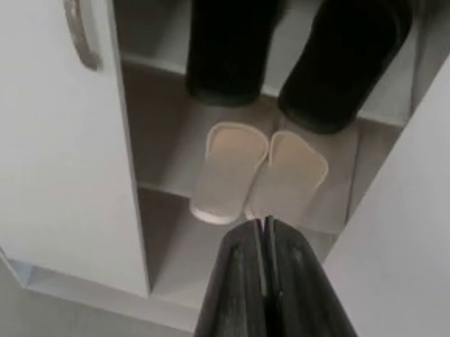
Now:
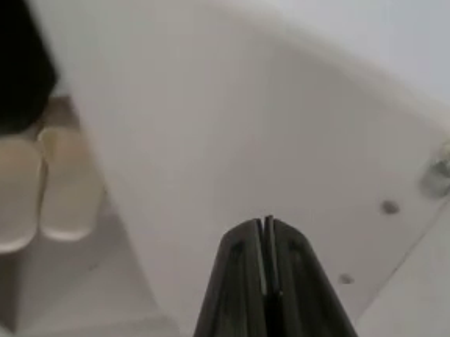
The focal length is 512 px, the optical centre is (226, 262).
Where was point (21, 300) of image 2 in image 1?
[166, 266]
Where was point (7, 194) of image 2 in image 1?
[224, 172]
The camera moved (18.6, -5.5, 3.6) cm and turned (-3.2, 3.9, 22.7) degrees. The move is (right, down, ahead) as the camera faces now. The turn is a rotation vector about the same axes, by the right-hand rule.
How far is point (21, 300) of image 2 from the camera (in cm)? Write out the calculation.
Same point in image 1: (166, 266)
Lens distortion: small
With the camera's turn undone = (166, 266) rotated by (3.2, -3.9, -22.7) degrees = (132, 268)
Shift in x = 132 - 21 = 111 px
Pixels from centre = 132 - 226 = -94 px
Depth = (focal length * move right - pixels from centre * move ahead) / shift = (512 * 18.6 - (-94) * 3.6) / 111 = (9523.2 - (-338.4)) / 111 = 9861.6 / 111 = 88.8 cm
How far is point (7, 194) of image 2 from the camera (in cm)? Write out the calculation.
Same point in image 1: (224, 172)
Lens distortion: small
With the camera's turn undone = (224, 172) rotated by (3.2, -3.9, -22.7) degrees = (149, 157)
Shift in x = 149 - 7 = 142 px
Pixels from centre = 149 - 226 = -77 px
Depth = (focal length * move right - pixels from centre * move ahead) / shift = (512 * 18.6 - (-77) * 3.6) / 142 = (9523.2 - (-277.2)) / 142 = 9800.4 / 142 = 69.0 cm
